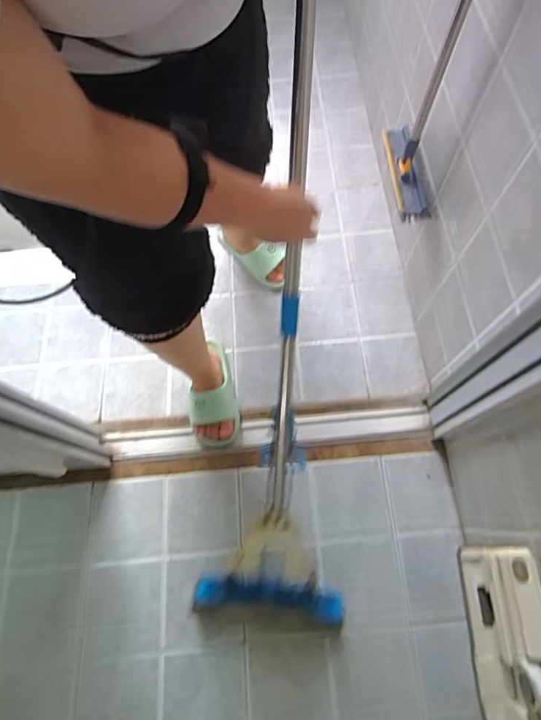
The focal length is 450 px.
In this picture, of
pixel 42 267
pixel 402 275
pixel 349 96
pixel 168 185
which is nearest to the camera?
pixel 168 185

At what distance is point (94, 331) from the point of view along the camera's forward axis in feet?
3.551

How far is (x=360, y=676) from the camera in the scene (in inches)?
33.59

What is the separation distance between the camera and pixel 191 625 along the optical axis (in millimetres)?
886

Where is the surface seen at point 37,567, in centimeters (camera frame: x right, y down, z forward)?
(-43.9, 38.3, 93.3)

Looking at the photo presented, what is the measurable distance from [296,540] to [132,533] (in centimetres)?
33.4

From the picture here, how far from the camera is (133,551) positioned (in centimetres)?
92.9

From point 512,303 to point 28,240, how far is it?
4.575ft

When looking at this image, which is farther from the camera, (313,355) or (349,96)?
(349,96)

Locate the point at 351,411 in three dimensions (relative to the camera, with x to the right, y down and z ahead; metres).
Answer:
(0.177, 0.104, 0.993)

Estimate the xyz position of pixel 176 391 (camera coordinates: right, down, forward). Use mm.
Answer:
(-205, 61, 1028)

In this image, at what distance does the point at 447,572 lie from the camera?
87.4cm

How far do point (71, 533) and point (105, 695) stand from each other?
27.1cm

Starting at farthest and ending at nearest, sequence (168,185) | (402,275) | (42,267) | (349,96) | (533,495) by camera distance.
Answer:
(42,267) > (349,96) > (402,275) > (533,495) > (168,185)

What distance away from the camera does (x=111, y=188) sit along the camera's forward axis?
314mm

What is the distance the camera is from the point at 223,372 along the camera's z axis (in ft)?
3.324

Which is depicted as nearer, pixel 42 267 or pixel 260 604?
pixel 260 604

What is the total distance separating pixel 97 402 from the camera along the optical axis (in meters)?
1.035

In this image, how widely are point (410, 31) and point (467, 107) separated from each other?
315 millimetres

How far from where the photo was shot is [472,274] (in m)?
0.738

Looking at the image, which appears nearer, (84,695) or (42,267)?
(84,695)

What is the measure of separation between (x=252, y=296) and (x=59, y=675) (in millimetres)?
796

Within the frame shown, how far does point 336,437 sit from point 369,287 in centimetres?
36.4
